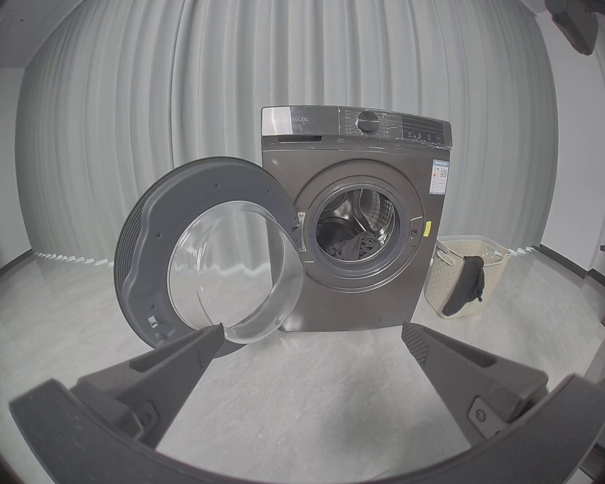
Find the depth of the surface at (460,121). 84.7 cm
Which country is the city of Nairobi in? Kenya
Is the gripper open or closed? The gripper is open.
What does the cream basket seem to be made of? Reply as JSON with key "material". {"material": "plastic"}
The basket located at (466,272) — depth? 62.2 cm
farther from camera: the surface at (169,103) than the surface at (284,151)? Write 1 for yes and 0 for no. 1
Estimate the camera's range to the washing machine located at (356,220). 87.7 cm
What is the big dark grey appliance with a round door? a washing machine
